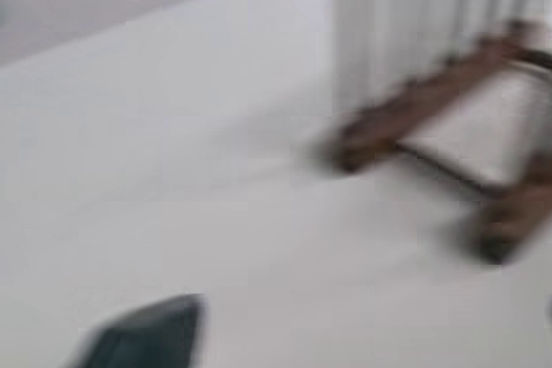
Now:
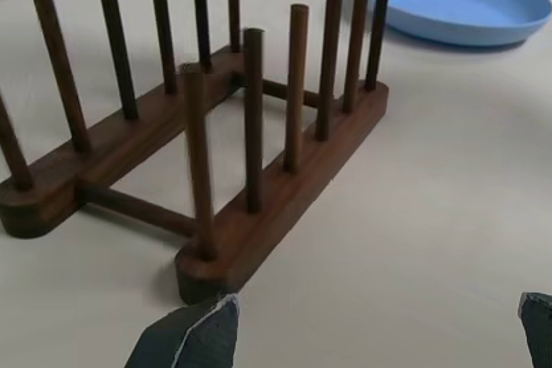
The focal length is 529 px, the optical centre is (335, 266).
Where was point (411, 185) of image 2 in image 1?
out of view
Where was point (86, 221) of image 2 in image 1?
[389, 170]
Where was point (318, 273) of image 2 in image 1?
out of view
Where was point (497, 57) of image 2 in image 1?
out of view
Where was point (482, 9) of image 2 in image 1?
out of view
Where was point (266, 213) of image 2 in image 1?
out of view
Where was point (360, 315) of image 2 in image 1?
out of view
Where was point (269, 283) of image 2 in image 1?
out of view
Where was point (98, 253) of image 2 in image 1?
[403, 200]
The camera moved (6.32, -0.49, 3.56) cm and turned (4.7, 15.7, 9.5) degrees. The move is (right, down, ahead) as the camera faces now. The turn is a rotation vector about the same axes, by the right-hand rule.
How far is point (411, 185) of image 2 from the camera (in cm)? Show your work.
In image 1: out of view, so can't triangulate
Estimated depth: about 30.4 cm
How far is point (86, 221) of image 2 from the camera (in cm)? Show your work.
In image 1: (389, 170)
Lens distortion: small
Corrected for the turn = (389, 170) rotated by (-4.7, -15.7, -9.5) degrees = (231, 218)
Disparity in x = 231 - 86 = 145 px
Pixels from centre = 231 - 335 = -104 px
Depth = (focal length * move right - pixels from centre * move ahead) / disparity = (529 * 6.32 - (-104) * 3.56) / 145 = (3343.28 - (-370.24)) / 145 = 3713.52 / 145 = 25.6 cm
